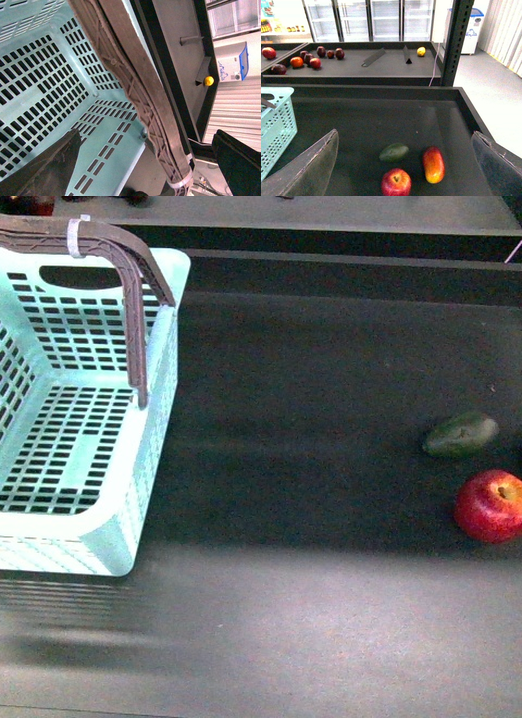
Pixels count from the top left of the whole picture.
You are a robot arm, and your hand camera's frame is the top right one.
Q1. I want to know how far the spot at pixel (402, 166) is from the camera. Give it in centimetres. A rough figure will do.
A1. 52 centimetres

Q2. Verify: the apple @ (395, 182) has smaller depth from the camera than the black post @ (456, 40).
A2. yes

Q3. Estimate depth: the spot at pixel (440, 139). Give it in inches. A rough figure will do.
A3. 24 inches

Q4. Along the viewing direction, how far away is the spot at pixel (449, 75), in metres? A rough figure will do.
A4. 0.78 metres

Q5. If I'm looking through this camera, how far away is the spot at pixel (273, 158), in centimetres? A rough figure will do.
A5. 51 centimetres

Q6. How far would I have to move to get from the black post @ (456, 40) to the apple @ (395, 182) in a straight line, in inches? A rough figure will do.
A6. 23 inches

